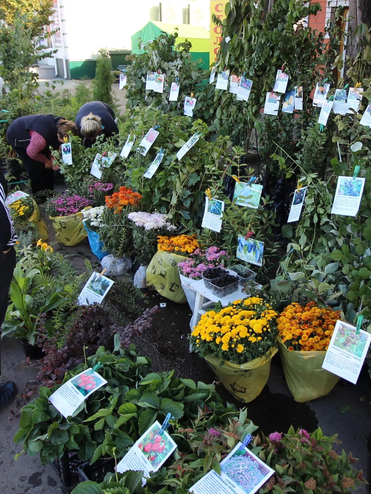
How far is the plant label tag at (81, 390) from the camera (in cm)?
206.8
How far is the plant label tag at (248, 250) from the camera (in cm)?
334.2
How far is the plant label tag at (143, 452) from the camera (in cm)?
183.7
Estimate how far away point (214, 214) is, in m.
3.598
